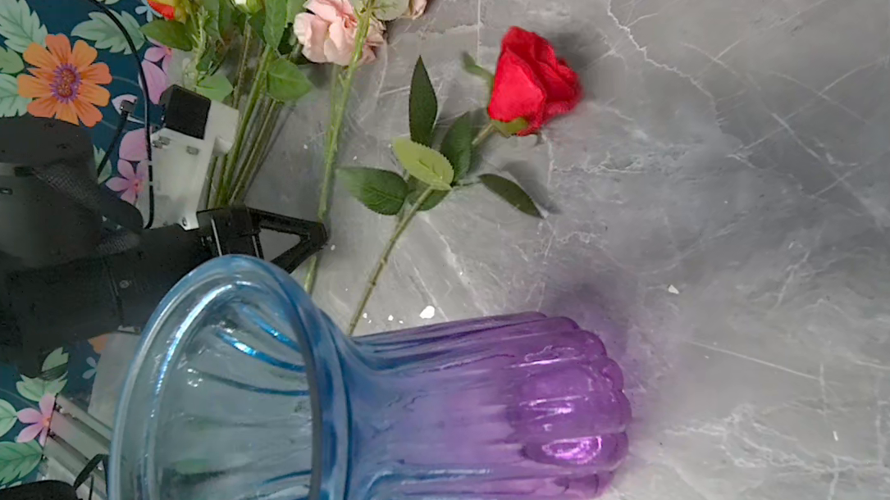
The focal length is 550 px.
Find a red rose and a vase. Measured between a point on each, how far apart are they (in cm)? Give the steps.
Red rose: pixel (536, 88), depth ≈ 31.1 cm
Vase: pixel (508, 423), depth ≈ 21.9 cm
Gap across the image ≈ 15.2 cm
Depth gap = 31.1 − 21.9 = 9.2 cm
Straight-line distance = √(gap across the image² + depth gap²) = √(15.2² + 9.2²) = 17.8 cm
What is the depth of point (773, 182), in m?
0.291
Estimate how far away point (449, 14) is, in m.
0.436
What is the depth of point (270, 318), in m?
0.169
